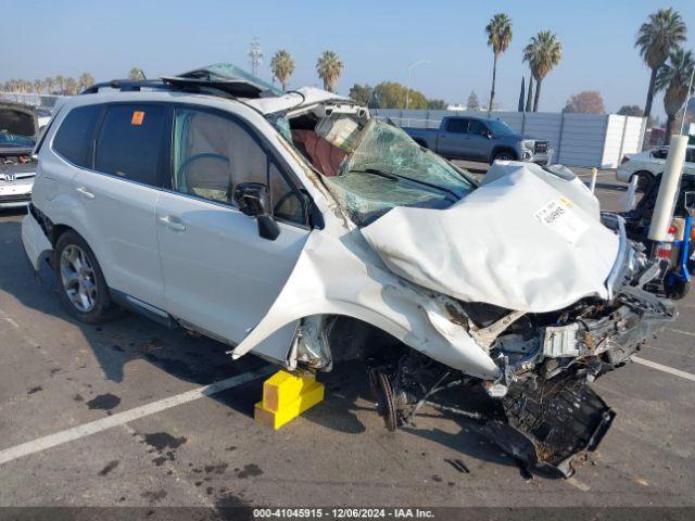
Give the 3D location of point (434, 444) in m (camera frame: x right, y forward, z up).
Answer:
(0.53, 3.50, -1.11)

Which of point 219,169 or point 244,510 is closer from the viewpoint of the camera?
point 244,510

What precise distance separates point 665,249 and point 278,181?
4.37 m

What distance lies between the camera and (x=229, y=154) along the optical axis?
371cm

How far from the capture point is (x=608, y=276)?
303 centimetres

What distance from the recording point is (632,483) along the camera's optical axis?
10.5 ft

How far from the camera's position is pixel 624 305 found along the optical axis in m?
3.23

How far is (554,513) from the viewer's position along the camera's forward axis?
9.55 feet

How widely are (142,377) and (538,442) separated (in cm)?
273

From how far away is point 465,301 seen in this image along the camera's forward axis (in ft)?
9.14

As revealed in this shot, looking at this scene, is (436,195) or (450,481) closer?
(450,481)

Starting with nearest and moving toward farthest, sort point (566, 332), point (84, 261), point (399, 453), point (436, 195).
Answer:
point (566, 332), point (399, 453), point (436, 195), point (84, 261)

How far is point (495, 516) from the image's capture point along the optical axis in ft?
9.46

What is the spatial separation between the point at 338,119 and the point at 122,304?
224cm

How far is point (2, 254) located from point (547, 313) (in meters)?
6.93

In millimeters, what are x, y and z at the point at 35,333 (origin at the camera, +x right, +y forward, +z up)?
(-2633, 4906, -618)

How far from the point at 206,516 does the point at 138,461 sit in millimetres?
635

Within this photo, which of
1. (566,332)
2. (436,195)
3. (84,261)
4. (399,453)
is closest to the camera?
(566,332)

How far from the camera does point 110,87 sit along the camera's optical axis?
4953 mm

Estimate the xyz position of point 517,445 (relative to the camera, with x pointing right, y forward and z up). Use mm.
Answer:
(952, 3260, -1038)

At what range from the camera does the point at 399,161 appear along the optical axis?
15.0ft

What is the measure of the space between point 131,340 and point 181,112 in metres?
1.98

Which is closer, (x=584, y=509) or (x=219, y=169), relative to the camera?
(x=584, y=509)
